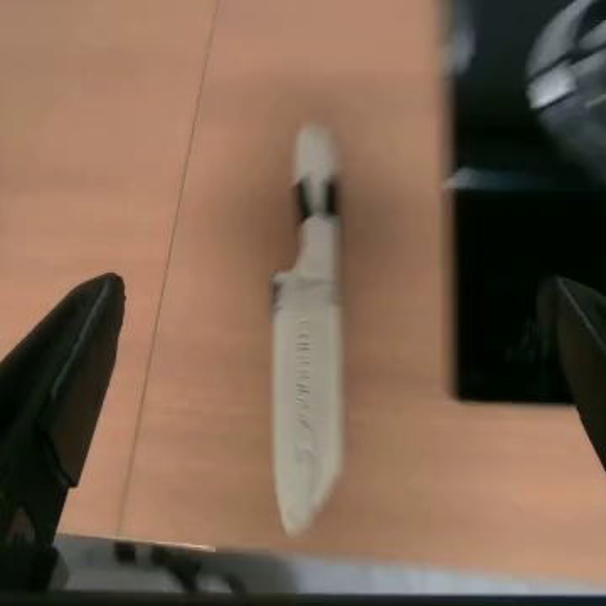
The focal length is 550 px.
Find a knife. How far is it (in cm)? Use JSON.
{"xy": [308, 414], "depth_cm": 32.3}
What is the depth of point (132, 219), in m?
0.404
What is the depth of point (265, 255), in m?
0.380
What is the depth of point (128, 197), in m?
0.412
